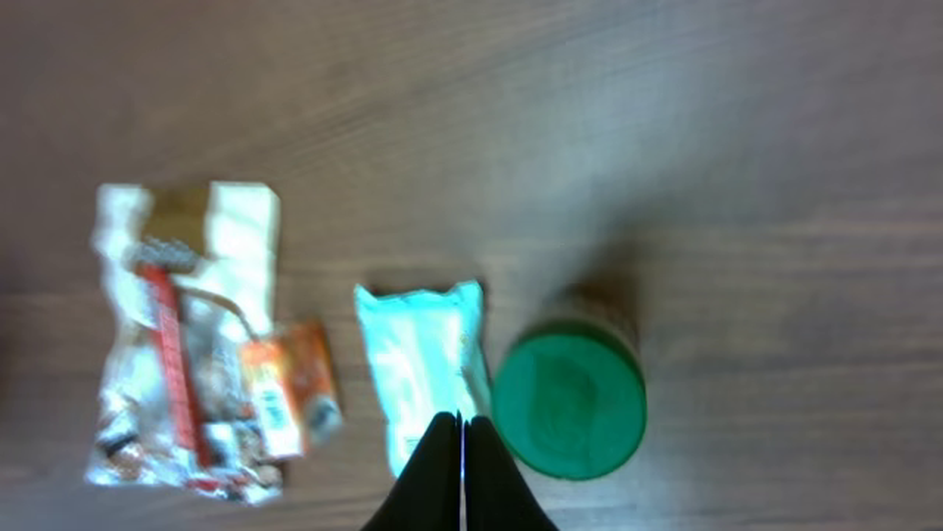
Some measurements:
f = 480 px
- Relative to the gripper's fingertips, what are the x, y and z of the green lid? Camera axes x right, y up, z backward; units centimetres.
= (4.1, -2.0, -10.0)
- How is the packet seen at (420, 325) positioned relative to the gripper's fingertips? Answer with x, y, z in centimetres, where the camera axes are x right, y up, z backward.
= (-2.7, -0.1, -18.0)
